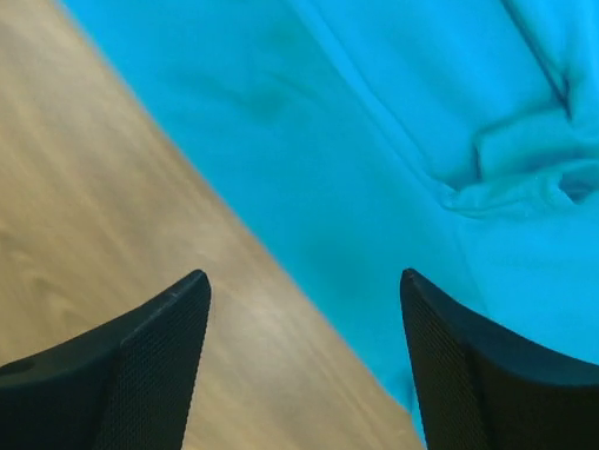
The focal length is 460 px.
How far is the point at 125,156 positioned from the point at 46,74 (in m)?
0.050

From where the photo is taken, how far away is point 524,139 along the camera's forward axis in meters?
0.212

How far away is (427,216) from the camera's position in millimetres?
225

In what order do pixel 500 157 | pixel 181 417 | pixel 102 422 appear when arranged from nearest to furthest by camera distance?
pixel 102 422
pixel 181 417
pixel 500 157

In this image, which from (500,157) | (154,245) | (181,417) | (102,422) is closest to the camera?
(102,422)

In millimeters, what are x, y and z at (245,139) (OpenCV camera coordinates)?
(-25, -40, 219)

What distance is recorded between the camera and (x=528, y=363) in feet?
0.242

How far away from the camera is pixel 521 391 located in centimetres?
5.9

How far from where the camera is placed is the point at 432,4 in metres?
0.201

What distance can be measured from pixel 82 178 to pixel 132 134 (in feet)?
0.109

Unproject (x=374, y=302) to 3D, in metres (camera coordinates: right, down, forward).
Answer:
(0.039, 0.040, 0.237)

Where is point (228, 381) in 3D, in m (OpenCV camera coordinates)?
(-0.038, 0.085, 0.254)

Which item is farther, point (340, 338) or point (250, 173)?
point (340, 338)

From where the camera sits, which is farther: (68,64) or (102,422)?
(68,64)

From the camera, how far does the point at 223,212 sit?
0.757 ft

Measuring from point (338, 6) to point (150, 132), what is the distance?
0.344 ft

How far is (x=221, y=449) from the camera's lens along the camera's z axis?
10.42 inches

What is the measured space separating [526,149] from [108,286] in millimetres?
218

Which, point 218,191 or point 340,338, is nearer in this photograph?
point 218,191

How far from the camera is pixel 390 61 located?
0.208 m

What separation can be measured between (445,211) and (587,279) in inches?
3.40

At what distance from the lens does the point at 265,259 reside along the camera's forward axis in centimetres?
23.6

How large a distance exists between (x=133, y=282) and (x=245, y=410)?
0.093 m
